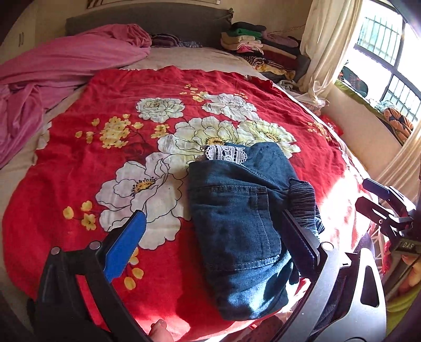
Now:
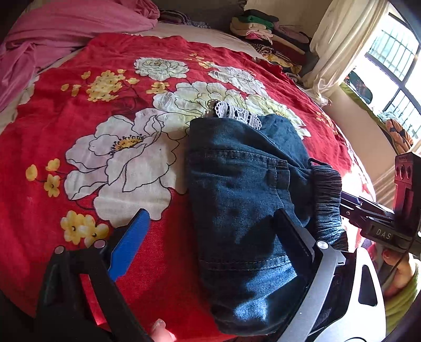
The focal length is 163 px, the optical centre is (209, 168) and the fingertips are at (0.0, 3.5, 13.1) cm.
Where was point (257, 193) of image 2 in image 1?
[241, 215]
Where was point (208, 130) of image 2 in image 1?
[201, 172]
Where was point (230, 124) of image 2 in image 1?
[218, 165]
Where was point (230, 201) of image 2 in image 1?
[220, 223]
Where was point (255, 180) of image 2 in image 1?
[240, 206]
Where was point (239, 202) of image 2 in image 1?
[226, 223]
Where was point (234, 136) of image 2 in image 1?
[222, 173]
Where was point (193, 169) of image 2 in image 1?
[193, 202]
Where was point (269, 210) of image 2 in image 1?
[250, 226]
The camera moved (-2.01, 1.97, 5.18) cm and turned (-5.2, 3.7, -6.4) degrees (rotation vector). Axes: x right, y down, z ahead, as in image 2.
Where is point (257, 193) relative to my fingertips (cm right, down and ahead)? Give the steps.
Same point in image 1: (241, 215)
Lens distortion: small
Without the rotation = (241, 215) rotated by (5.2, -3.7, 6.4) degrees = (225, 202)
Disparity in x = 225 − 257 = -32 px
Pixels from centre = 225 − 209 = 16 px
Depth = (focal length × move right − pixels from centre × move ahead) ÷ disparity = (163 × (-2.01) − 16 × 5.18) ÷ (-32) = (-327.63 − 82.88) ÷ (-32) = -410.51 ÷ (-32) = 12.8 cm
Right of the camera ≈ 3.9 cm
Down from the camera ≈ 2.1 cm
Offset = (right, down, depth) − fingertips = (3.9, 2.1, 12.8) − (0.0, 3.5, 13.1) = (3.9, -1.4, -0.3) cm
Between the fingers? maybe
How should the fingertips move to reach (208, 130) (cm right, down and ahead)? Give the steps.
Same point in image 1: (201, 172)
Lens distortion: small
Without the rotation = (201, 172) rotated by (5.2, -3.7, 6.4) degrees = (191, 156)
Disparity in y = 156 − 130 = 26 px
Pixels from centre = 156 − 168 = -12 px
Depth = (focal length × move down − pixels from centre × move ahead) ÷ disparity = (163 × 1.97 − (-12) × 5.18) ÷ 26 = (321.11 − (-62.16)) ÷ 26 = 383.27 ÷ 26 = 14.7 cm
Right of the camera = (x − centre x) × depth ÷ focal length = (208 − 209) × 14.7 ÷ 163 = -0.1 cm
Down from the camera = (y − centre y) × depth ÷ focal length = (130 − 168) × 14.7 ÷ 163 = -3.4 cm
Offset = (right, down, depth) − fingertips = (-0.1, -3.4, 14.7) − (0.0, 3.5, 13.1) = (-0.1, -6.9, 1.6) cm
Between the fingers? no
